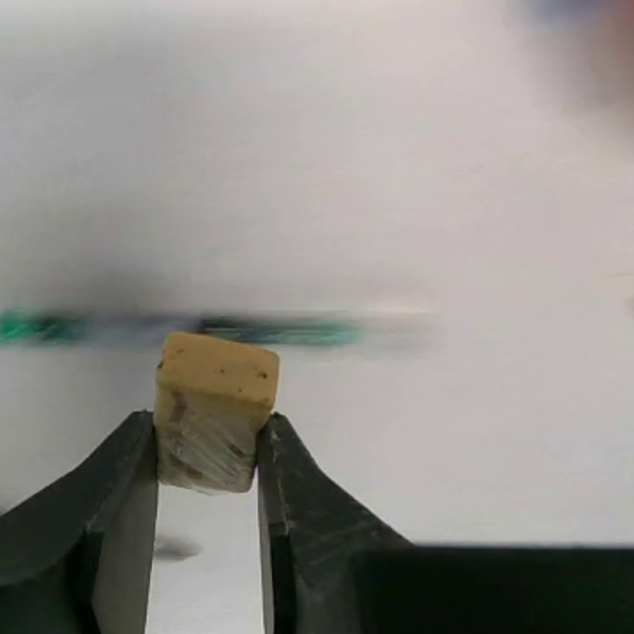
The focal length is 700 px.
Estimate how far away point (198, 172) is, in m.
0.205
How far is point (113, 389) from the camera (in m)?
0.238
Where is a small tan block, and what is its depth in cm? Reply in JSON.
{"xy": [216, 401], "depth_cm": 12.8}
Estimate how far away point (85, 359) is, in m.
0.230
